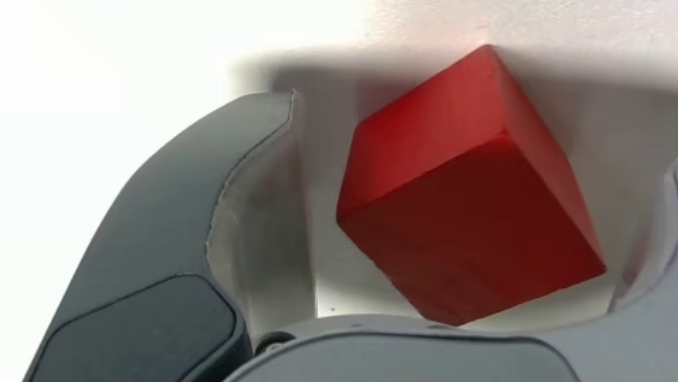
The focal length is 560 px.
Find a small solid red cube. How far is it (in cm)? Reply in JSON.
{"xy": [463, 200], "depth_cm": 10.6}
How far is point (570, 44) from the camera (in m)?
0.124
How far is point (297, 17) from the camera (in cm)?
13.5
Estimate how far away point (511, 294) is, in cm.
11.6
